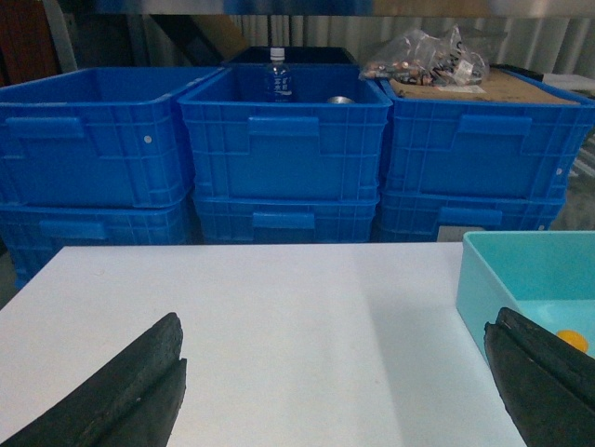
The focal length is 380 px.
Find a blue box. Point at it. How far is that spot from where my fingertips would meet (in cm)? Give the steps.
Where the fingertips would meet: pixel (338, 318), depth ≈ 10.0 cm
Blue box: pixel (304, 149), depth ≈ 57.0 cm
Forward = object depth − fingertip depth = 57.0 − 10.0 = 47.0 cm
Right of the fingertips ≈ -1.1 cm
Down from the fingertips ≈ -15.0 cm
Straight-line distance = √(forward² + right² + down²) = √(47.0² + (-1.1)² + (-15.0)²) = 49.3 cm
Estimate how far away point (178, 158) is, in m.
0.580
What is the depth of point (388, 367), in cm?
39.3
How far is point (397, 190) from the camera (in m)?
0.645
